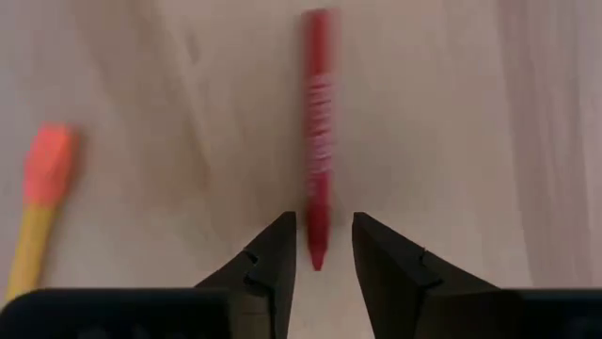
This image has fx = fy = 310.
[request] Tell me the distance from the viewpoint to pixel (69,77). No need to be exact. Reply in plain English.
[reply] Approximately 9cm.
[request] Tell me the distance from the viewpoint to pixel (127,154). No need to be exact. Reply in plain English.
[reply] Approximately 10cm.
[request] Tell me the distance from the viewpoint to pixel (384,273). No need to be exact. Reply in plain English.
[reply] Approximately 8cm.
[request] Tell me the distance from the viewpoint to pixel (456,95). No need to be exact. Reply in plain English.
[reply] Approximately 11cm.
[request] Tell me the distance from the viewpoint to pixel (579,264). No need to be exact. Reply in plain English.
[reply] Approximately 13cm.
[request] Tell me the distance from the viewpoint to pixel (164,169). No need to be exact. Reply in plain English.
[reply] Approximately 10cm.
